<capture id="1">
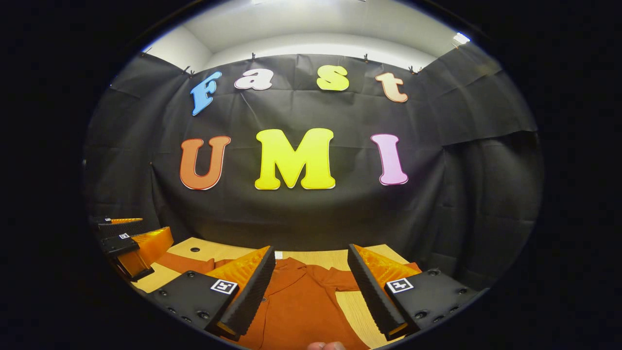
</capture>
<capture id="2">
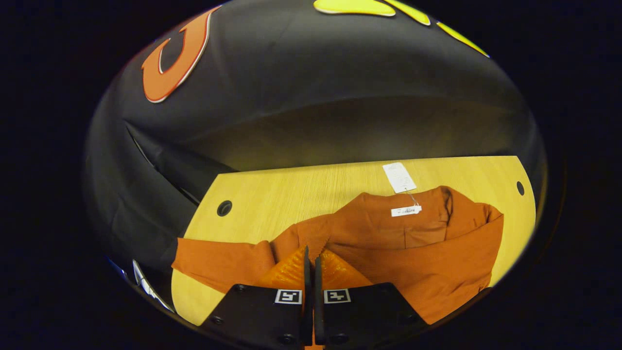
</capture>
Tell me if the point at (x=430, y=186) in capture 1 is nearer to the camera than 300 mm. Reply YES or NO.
NO

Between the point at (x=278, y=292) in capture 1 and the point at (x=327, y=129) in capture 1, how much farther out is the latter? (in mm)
361 mm

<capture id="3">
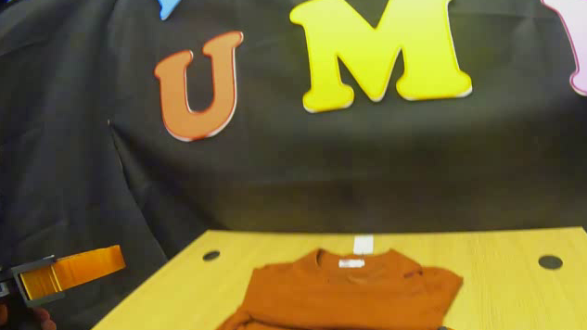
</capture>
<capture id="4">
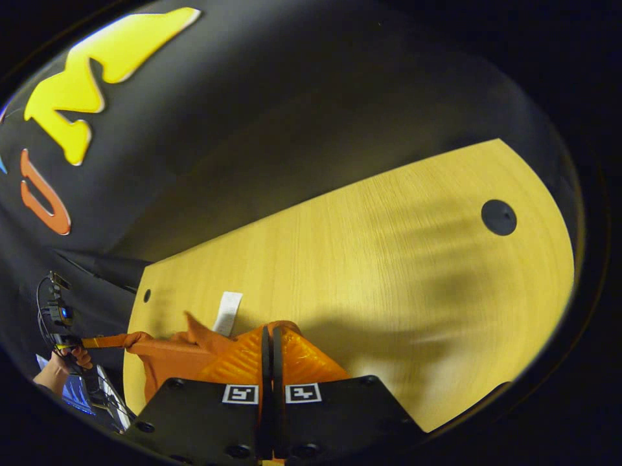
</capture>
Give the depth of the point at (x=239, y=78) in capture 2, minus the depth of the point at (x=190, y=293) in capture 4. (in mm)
-251 mm

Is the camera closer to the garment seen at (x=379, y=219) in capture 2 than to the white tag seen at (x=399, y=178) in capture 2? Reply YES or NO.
YES

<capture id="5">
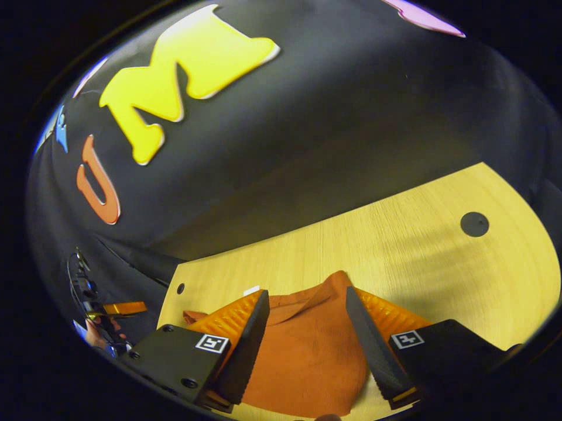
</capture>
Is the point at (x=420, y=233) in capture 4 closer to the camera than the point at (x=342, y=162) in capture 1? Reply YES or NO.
YES

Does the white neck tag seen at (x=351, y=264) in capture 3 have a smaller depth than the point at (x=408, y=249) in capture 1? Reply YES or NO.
YES

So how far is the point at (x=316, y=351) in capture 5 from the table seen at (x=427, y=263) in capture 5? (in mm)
264 mm

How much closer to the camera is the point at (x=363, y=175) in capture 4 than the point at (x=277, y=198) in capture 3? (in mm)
451 mm

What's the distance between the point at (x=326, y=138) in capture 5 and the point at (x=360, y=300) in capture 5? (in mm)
252 mm

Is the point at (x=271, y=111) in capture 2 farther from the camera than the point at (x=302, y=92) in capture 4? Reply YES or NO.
YES

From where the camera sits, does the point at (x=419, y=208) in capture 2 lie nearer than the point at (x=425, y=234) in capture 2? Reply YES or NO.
NO

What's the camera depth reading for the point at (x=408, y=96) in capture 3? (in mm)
587 mm

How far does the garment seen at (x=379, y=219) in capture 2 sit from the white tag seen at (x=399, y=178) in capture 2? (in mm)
119 mm

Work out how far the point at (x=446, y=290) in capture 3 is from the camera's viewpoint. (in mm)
432 mm

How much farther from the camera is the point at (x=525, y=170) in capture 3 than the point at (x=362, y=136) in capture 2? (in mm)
225 mm

